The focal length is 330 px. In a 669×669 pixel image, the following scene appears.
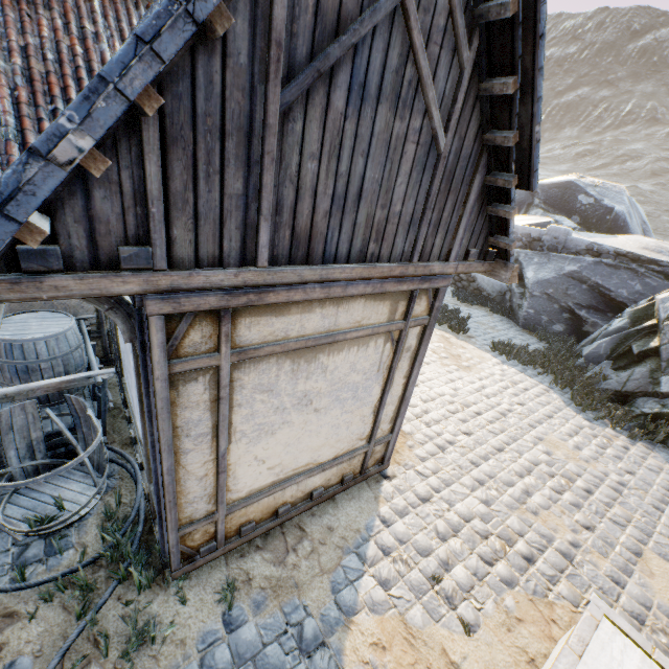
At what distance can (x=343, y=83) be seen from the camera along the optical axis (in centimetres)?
212

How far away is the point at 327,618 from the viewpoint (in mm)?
3225

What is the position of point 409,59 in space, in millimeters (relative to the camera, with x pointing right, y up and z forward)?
(515, 1899, 2307)

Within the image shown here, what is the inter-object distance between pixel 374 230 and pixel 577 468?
5.69 meters

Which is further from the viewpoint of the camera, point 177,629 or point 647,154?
point 647,154

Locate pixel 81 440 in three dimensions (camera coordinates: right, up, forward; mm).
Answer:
(-3087, -1292, 4074)

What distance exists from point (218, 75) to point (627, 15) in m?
110

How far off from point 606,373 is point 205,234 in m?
10.0

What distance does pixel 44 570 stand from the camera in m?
3.19

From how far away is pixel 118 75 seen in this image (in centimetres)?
121

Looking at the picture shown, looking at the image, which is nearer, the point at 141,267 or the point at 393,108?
the point at 141,267

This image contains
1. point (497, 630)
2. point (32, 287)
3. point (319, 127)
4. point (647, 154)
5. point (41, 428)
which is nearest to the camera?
point (32, 287)

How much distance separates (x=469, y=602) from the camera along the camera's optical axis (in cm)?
355

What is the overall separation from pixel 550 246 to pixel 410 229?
464 inches

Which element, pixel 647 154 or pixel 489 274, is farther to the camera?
pixel 647 154

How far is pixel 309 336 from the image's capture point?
9.57 ft

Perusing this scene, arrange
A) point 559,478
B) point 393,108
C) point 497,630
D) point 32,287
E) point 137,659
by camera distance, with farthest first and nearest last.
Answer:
point 559,478 > point 497,630 > point 137,659 > point 393,108 > point 32,287

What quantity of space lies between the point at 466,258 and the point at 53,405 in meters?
5.94

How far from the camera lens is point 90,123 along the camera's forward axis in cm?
121

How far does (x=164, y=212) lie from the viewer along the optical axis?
188 centimetres

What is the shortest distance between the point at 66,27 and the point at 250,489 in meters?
7.49

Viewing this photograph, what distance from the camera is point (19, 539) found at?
3.36 meters

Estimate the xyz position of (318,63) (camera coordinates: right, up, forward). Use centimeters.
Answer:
(-9, 158, 195)
